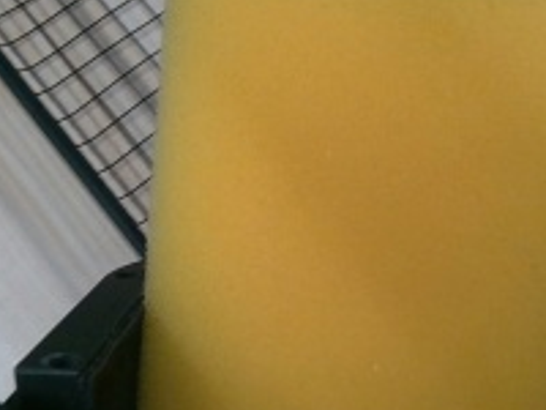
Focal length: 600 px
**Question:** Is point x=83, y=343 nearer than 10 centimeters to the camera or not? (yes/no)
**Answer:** Yes.

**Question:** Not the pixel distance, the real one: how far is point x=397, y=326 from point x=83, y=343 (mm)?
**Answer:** 37 millimeters.

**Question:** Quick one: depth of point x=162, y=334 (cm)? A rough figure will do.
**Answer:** 8 centimeters.

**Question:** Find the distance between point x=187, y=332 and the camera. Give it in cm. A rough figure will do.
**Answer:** 7 centimeters.

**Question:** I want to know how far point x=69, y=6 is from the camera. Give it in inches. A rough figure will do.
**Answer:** 10 inches.

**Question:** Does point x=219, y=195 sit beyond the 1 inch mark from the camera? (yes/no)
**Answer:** Yes.

